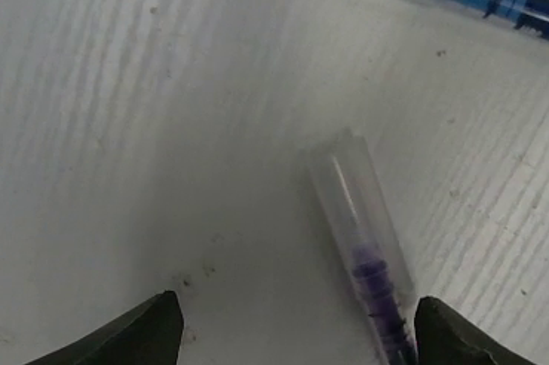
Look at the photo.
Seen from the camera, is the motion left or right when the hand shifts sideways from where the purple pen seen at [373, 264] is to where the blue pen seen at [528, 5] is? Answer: right
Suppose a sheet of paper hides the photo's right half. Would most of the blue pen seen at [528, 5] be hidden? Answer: yes
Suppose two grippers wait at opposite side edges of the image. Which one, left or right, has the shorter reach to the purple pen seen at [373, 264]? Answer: right
